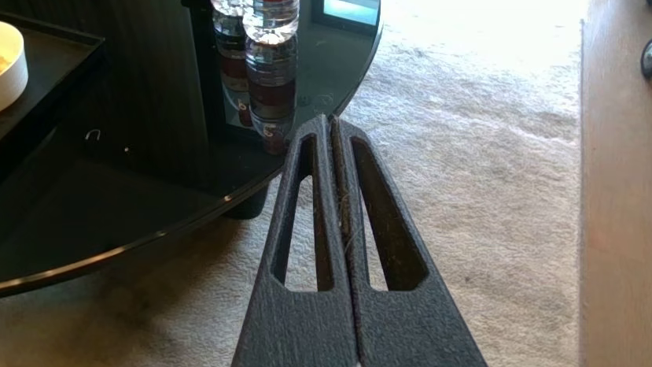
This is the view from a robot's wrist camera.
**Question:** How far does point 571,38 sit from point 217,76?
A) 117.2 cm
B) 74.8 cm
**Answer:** A

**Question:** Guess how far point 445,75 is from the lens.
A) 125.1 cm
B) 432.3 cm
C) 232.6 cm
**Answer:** A

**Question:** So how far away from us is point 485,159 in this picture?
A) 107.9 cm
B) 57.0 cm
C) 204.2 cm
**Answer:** A

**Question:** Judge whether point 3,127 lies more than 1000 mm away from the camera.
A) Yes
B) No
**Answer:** B

